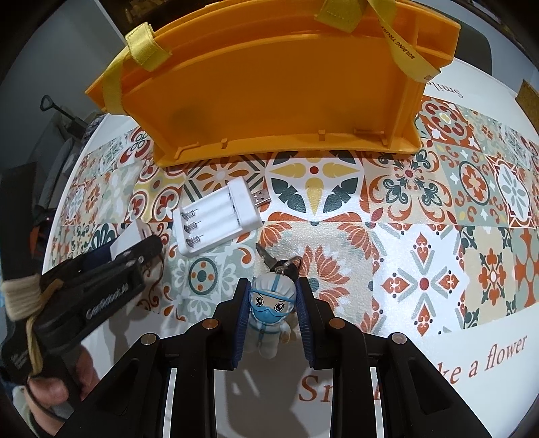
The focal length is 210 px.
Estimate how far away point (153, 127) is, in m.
0.16
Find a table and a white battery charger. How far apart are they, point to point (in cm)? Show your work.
Table: at (438, 236), depth ≈ 13.6 cm
White battery charger: at (217, 217), depth ≈ 17.8 cm
Offset in the image plane ≈ 19.0 cm
Depth offset = 17.8 - 13.6 = 4.2 cm
Total distance = √(offset in the image plane² + depth offset²) = √(19.0² + 4.2²) = 19.5 cm
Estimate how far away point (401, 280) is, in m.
0.13
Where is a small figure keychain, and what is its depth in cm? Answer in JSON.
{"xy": [270, 315], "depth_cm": 10.1}
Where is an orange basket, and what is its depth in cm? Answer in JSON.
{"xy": [270, 88], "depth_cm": 12.5}
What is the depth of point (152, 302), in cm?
17.2
